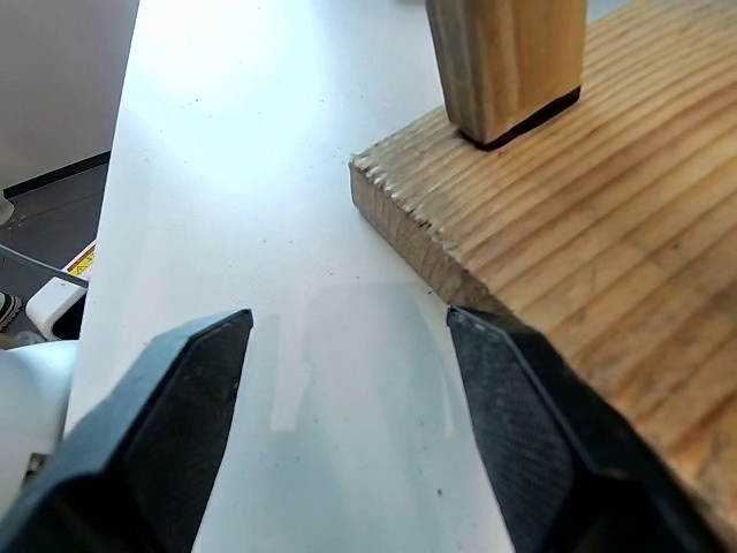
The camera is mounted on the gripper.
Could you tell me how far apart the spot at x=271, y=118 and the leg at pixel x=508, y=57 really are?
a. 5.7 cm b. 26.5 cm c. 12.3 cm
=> c.
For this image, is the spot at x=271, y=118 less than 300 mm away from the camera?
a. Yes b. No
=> a.
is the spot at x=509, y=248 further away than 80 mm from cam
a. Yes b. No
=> a.
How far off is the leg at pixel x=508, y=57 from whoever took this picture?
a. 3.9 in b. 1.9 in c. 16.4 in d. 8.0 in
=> a.
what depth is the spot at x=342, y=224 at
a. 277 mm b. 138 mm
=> b.
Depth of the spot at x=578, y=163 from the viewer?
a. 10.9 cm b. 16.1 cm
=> a.
